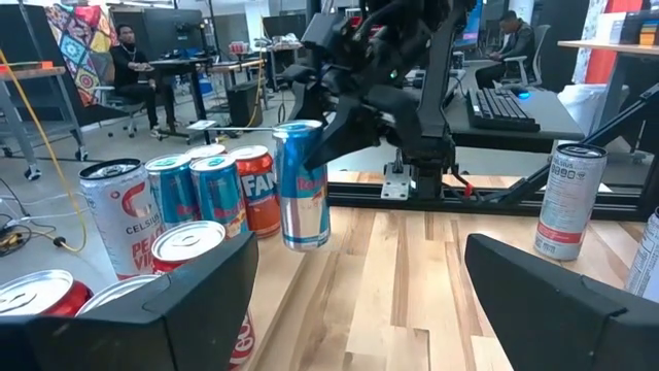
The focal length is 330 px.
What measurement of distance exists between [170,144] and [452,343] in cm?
406.4

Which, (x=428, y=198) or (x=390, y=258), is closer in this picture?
(x=390, y=258)

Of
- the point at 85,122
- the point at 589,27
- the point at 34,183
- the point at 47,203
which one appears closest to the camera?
the point at 47,203

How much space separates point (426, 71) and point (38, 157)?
4647mm

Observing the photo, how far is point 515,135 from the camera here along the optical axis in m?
0.827

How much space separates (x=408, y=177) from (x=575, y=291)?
25.59 inches

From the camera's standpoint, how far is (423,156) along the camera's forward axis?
57.8cm

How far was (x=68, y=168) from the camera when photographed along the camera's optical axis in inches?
132.94

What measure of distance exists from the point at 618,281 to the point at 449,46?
413 millimetres

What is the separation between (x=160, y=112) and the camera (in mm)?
4667

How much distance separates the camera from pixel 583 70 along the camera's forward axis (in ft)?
11.939

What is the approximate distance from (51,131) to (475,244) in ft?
15.223

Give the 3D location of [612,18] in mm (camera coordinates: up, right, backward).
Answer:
(1210, 1986, -2344)

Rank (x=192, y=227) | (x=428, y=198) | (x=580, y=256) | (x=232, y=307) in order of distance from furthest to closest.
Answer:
(x=428, y=198) → (x=580, y=256) → (x=192, y=227) → (x=232, y=307)

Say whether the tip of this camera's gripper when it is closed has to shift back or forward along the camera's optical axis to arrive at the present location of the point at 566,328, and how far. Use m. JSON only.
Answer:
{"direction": "back", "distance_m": 0.043}

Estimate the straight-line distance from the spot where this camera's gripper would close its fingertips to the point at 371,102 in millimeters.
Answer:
212

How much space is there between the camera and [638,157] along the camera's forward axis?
10.081ft

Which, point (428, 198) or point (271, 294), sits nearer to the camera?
point (271, 294)

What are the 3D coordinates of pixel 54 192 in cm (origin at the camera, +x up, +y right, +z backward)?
(-3.2, -245.2, -290.2)

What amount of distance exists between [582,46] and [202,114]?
4.096 metres

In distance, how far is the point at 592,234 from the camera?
0.521 metres

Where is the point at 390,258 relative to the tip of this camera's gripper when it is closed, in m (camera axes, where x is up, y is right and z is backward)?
(-0.084, 0.076, -0.384)

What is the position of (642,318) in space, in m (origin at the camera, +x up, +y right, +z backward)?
(-0.022, 0.053, -0.056)

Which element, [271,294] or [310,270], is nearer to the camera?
[271,294]

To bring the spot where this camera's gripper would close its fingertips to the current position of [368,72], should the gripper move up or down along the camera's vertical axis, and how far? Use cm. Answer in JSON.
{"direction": "up", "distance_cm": 13.6}

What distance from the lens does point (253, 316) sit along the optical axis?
345 mm

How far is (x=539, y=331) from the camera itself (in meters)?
0.074
